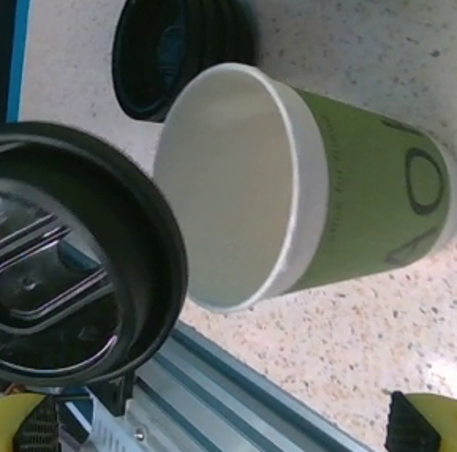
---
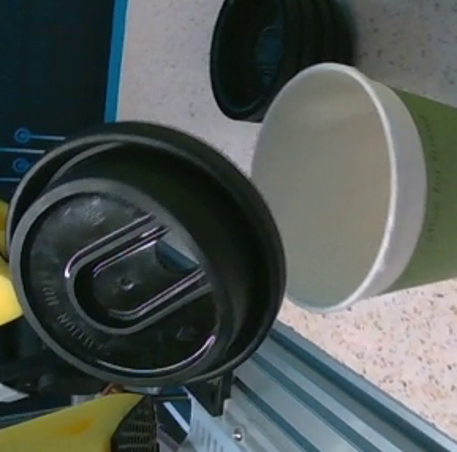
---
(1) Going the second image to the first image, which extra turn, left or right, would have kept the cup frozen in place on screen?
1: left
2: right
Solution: 1
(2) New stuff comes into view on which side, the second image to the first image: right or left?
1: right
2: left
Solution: 1
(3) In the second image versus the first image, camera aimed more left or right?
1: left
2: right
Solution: 1
